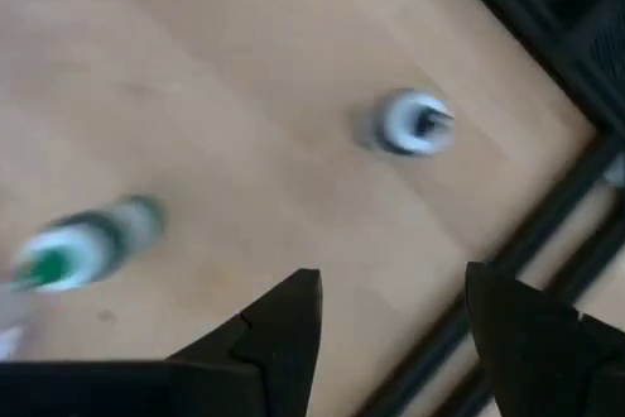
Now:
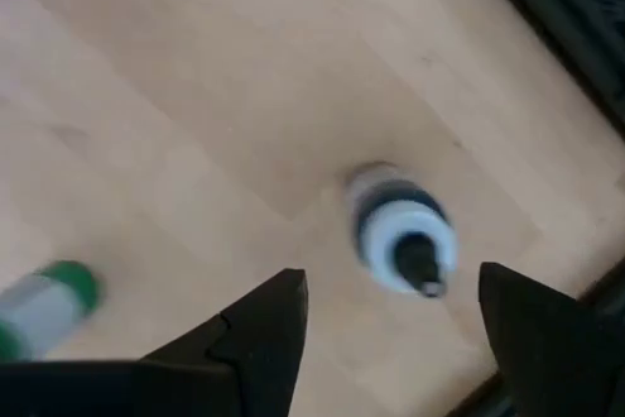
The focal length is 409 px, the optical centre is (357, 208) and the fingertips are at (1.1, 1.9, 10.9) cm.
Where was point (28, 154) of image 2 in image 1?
[106, 106]
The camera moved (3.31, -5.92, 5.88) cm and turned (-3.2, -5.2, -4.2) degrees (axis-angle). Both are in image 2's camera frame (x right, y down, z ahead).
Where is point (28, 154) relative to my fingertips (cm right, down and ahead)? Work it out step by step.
In image 1: (106, 106)
Lens distortion: small
Without the rotation = (106, 106) rotated by (3.2, 5.2, 4.2) degrees = (159, 71)
Shift in x = 159 - 28 = 131 px
Pixels from centre = 159 - 357 = -198 px
Depth = (focal length · move right - pixels from centre · move ahead) / shift = (409 · 3.31 - (-198) · 5.88) / 131 = (1353.79 - (-1164.24)) / 131 = 2518.03 / 131 = 19.2 cm
Right of the camera ≈ -15.6 cm
Down from the camera ≈ -2.6 cm
From the fingertips = (right, down, depth) - fingertips = (-15.6, -2.6, 19.2) - (1.1, 1.9, 10.9) = (-16.7, -4.5, 8.3) cm
Would the fingertips close on that exact spot? no
